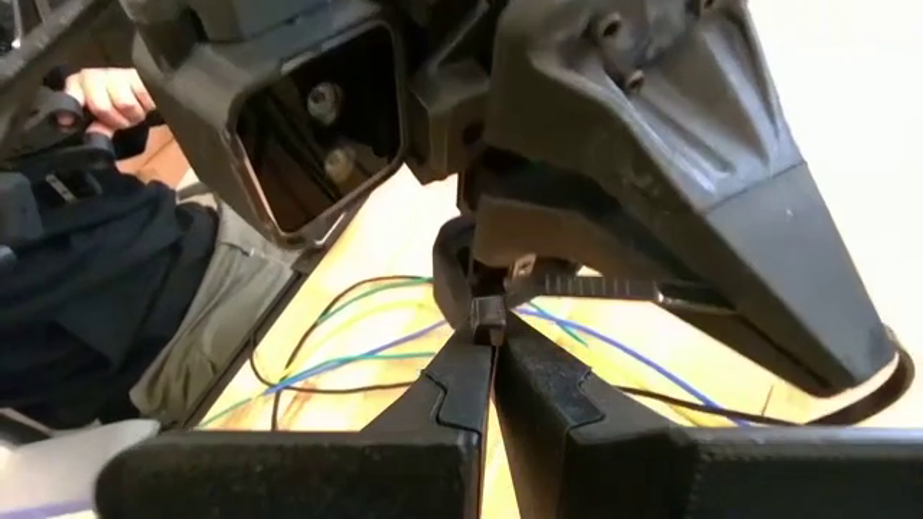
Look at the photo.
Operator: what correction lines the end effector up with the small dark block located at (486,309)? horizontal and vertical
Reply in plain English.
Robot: Translate 5 millimetres to the left and 8 millimetres up.
